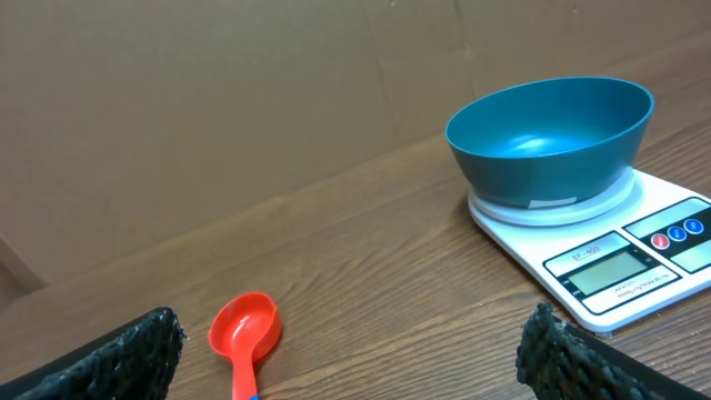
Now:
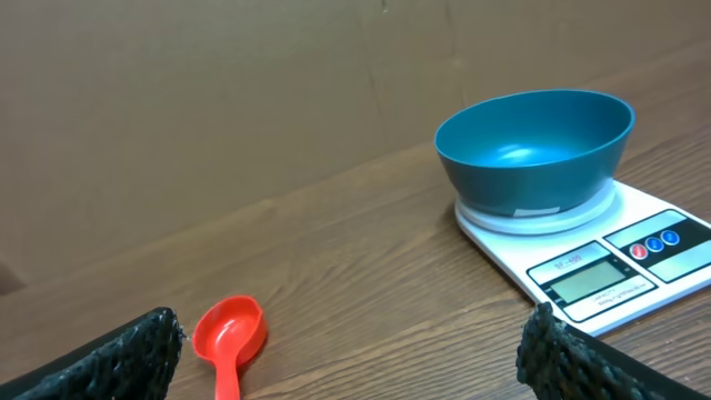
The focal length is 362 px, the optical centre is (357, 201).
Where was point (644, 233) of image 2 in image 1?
[666, 223]
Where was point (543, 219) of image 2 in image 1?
[560, 210]
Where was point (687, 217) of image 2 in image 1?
[710, 204]
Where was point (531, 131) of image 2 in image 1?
[545, 121]
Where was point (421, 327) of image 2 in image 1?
[436, 321]
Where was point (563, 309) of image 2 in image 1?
[582, 301]
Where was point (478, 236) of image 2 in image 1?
[492, 228]
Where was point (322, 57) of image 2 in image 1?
[331, 52]
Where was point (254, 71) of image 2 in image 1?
[263, 68]
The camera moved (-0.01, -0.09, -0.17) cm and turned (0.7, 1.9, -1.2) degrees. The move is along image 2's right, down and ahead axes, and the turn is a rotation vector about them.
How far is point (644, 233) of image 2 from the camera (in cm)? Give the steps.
In image 1: (666, 223)
Lens distortion: small
Without the rotation = (666, 223) rotated by (-0.7, -1.9, 1.2) degrees = (646, 233)
Shift in x = 646 - 644 = 2 px, too small to triangulate
Depth by eye ≈ 28.8 cm
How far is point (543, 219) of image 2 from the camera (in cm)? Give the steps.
In image 1: (560, 210)
Lens distortion: small
Without the rotation = (560, 210) rotated by (-0.7, -1.9, 1.2) degrees = (544, 218)
Shift in x = 544 - 543 = 1 px, too small to triangulate
Depth by eye ≈ 30.9 cm
